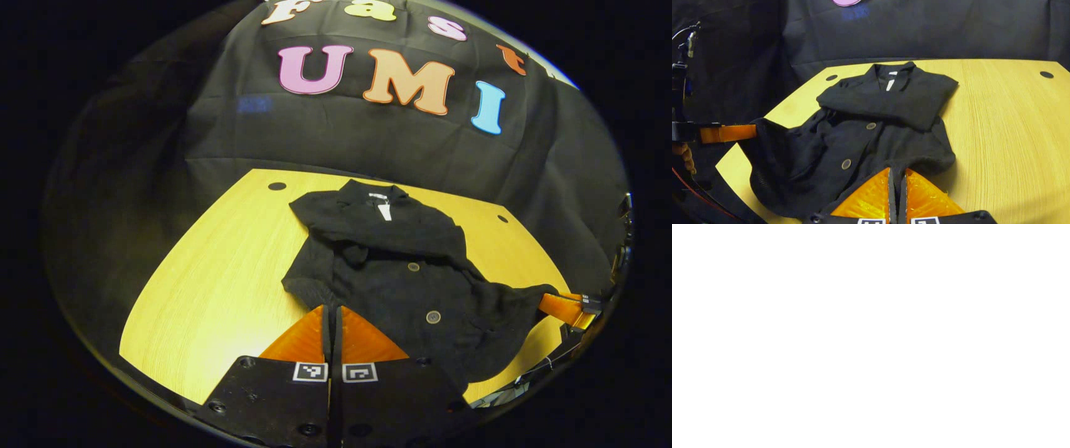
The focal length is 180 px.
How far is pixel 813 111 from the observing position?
51.1cm

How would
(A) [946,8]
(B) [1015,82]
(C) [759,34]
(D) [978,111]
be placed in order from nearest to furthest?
(D) [978,111], (B) [1015,82], (A) [946,8], (C) [759,34]

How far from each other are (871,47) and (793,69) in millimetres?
696

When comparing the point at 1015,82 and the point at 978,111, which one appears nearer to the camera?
the point at 978,111

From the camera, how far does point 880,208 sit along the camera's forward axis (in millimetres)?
88

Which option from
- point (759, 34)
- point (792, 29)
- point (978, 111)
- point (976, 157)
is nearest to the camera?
point (976, 157)

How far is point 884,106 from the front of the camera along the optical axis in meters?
0.345

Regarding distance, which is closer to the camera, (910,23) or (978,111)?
(978,111)

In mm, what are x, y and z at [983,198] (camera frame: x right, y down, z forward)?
(141, 129, 170)

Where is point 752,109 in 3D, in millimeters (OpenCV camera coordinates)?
(-763, -14, 945)

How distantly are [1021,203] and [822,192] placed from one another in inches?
10.91

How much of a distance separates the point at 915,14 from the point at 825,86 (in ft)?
1.792

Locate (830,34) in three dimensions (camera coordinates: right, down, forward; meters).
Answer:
(-0.257, -0.529, 0.976)

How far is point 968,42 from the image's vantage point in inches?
25.62

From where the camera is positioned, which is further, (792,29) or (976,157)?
(792,29)

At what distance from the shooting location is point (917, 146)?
274 mm

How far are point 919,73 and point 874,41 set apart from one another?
478mm

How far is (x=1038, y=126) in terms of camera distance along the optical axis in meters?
0.222

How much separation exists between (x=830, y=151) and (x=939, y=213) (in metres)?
0.258

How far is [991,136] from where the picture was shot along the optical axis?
0.252 metres

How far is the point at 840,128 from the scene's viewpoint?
364 millimetres

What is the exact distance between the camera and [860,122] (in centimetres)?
36.3

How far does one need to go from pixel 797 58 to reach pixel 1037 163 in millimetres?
1430
